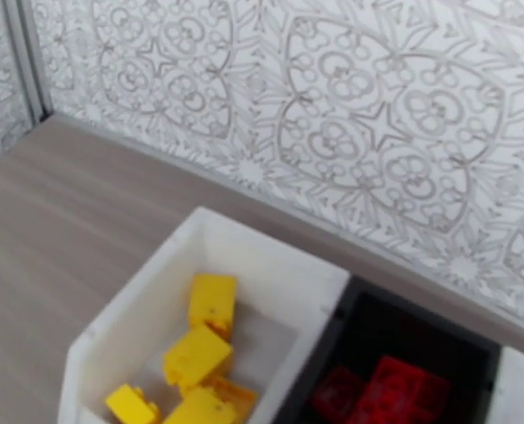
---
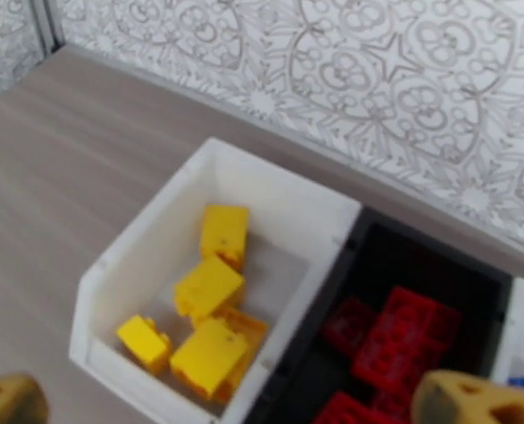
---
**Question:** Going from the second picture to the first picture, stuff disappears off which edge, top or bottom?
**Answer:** bottom

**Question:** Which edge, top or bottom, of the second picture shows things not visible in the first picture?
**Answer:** bottom

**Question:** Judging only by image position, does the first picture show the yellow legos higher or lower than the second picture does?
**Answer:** lower

